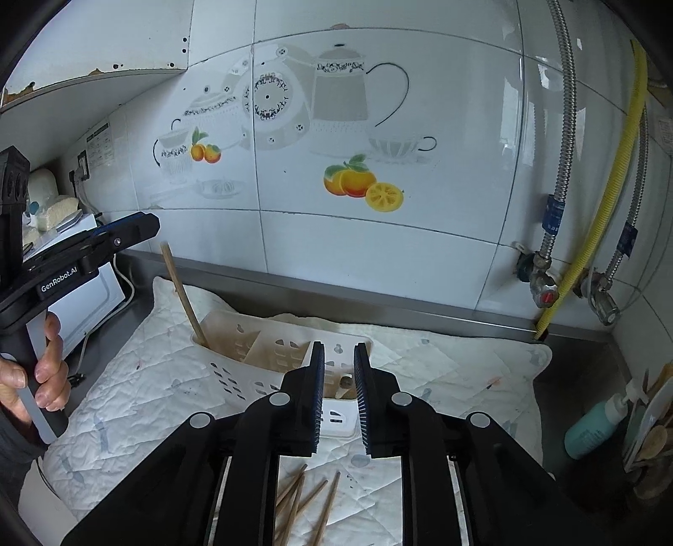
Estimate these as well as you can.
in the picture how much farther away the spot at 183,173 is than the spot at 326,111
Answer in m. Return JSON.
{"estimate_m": 0.097}
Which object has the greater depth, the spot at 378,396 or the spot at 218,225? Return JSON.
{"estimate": "spot at 218,225"}
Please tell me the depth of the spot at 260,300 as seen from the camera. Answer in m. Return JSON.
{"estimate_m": 0.425}
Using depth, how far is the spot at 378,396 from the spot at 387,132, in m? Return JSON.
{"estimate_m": 0.275}
